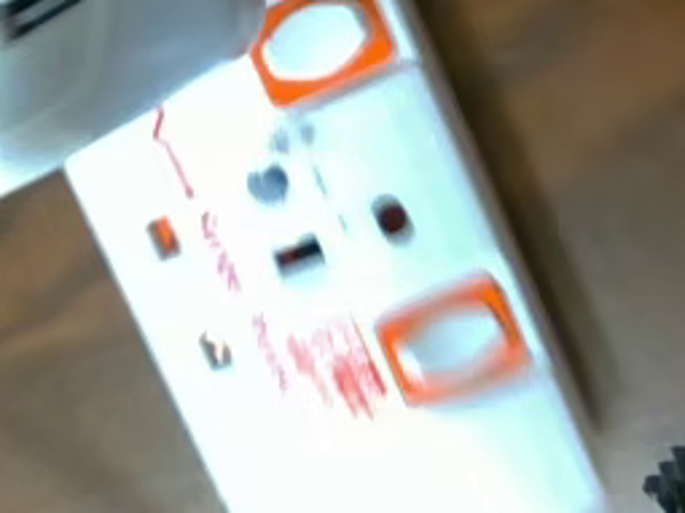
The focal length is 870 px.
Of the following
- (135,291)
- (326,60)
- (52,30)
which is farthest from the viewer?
(135,291)

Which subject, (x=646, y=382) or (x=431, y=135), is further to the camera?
(x=646, y=382)

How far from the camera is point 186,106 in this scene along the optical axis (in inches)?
5.60

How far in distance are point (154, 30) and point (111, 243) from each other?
0.189 feet

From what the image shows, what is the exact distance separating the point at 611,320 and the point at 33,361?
0.416 feet

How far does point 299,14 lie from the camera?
137mm

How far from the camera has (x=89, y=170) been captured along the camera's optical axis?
153 millimetres

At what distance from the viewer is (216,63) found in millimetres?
119

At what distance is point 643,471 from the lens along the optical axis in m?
0.175

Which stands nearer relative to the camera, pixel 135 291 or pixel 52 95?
pixel 52 95

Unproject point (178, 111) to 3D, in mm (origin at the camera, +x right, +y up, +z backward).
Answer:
(-28, 24, -143)

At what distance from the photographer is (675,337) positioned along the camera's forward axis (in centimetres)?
16.7

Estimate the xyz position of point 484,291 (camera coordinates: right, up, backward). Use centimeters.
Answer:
(2.3, -0.5, -15.0)

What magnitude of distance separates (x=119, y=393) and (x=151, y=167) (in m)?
0.071

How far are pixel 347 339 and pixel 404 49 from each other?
49mm

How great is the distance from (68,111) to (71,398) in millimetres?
107

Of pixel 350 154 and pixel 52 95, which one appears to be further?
pixel 350 154

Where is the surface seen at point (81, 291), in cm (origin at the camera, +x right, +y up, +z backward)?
(-5.9, -0.8, -19.2)

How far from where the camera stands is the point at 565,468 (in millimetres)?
159

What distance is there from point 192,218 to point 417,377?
47 mm

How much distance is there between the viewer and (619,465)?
0.176 m

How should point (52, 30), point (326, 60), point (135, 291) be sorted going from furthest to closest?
point (135, 291) → point (326, 60) → point (52, 30)

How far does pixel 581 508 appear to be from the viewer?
0.527 feet
